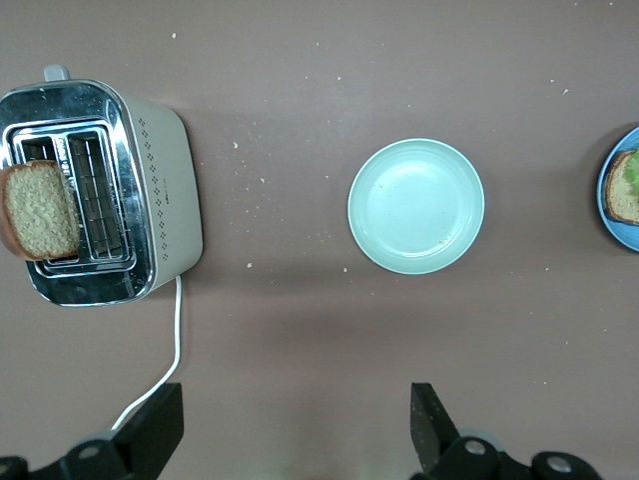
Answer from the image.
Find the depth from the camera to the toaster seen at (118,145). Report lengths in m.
0.41 m
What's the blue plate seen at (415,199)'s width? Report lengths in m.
0.20 m
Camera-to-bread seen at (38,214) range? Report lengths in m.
0.41 m
